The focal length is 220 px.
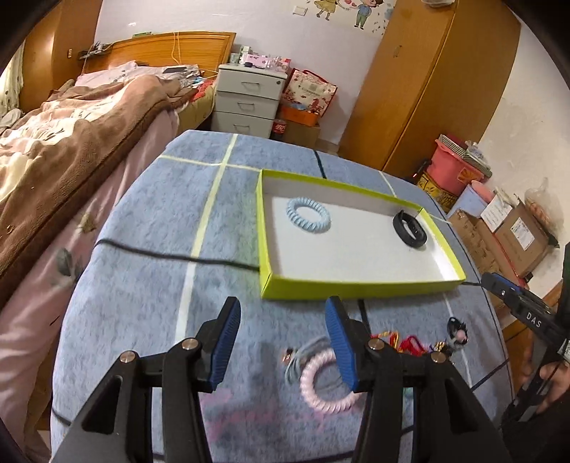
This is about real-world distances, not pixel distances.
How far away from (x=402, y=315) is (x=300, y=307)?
115 millimetres

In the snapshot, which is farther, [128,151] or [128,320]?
[128,151]

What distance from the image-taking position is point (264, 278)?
165 mm

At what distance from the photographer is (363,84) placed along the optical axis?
1.291 m

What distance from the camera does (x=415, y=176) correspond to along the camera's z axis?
1.010 m

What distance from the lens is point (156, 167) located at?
24.7 cm

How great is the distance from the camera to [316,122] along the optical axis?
4.659ft

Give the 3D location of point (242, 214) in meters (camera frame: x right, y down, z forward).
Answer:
(-0.042, -0.033, 0.232)

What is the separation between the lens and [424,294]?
8.64 inches

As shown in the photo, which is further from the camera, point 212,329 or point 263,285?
point 263,285

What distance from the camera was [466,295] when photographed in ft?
0.813

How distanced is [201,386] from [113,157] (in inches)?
21.92

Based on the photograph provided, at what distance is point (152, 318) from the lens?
0.438 ft

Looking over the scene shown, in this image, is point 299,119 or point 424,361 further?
point 299,119

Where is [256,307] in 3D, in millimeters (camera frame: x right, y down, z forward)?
(-20, 49, 166)

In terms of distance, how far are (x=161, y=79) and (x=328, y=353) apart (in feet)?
4.435

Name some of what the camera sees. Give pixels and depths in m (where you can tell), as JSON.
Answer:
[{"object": "pink spiral hair tie", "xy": [326, 381]}, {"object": "blue cloth table", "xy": [143, 303], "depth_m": 0.137}, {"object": "brown blanket", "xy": [71, 135]}, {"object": "light blue spiral hair tie", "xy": [308, 214]}, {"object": "small dark charm", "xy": [456, 329], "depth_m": 0.192}, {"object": "black wristband", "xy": [410, 228]}]

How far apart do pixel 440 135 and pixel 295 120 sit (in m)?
0.977
